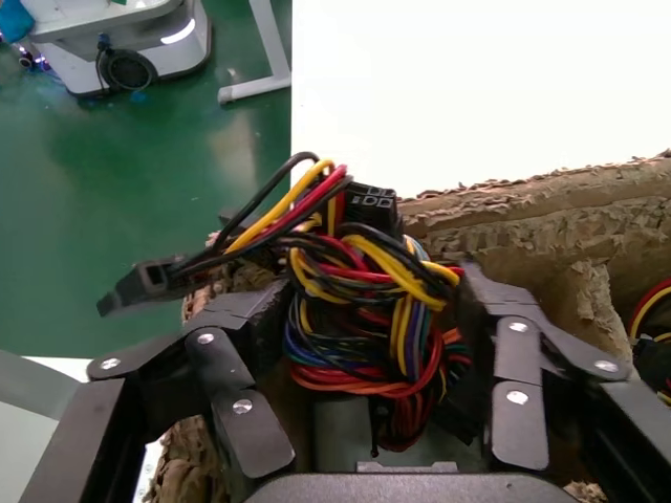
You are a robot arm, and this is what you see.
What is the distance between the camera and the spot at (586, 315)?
0.153 meters
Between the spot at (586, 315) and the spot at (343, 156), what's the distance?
0.452 meters
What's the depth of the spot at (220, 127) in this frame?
1.651 meters
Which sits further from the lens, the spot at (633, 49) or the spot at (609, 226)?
the spot at (633, 49)
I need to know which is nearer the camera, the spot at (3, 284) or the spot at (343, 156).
the spot at (343, 156)
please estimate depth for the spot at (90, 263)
1.448 meters
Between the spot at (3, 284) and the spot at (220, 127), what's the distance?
0.872 meters
